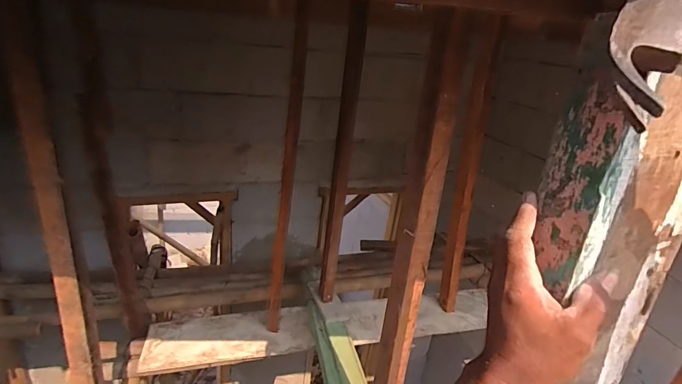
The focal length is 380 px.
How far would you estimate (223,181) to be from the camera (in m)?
1.822

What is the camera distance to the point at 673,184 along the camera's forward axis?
304 millimetres

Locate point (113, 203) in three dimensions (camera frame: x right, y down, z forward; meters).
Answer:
(-0.723, 0.037, 1.181)

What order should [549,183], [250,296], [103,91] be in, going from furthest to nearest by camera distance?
[250,296] → [103,91] → [549,183]

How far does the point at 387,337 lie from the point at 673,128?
0.638 metres

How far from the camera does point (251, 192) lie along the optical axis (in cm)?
197.7

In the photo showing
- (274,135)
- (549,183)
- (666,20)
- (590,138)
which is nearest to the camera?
(666,20)

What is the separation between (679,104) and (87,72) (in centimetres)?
115.8

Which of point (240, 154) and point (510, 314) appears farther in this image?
point (240, 154)

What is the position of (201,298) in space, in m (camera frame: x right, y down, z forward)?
(-0.566, 0.429, 1.545)

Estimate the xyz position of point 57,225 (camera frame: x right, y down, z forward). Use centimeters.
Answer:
(-46.8, 5.5, 61.3)

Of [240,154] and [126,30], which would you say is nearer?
[126,30]

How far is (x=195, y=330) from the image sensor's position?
1365 mm

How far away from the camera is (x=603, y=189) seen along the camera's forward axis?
0.283 m

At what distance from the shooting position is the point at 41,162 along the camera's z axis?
1.833 feet

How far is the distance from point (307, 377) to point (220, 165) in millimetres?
1679

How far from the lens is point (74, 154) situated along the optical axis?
871 millimetres

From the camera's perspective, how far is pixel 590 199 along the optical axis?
291mm

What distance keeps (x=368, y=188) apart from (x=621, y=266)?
181.3cm

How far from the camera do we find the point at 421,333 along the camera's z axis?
1435 mm

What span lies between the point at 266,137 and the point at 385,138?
61.7 cm

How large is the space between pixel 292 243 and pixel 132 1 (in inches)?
57.37

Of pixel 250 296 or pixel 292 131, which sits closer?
pixel 292 131
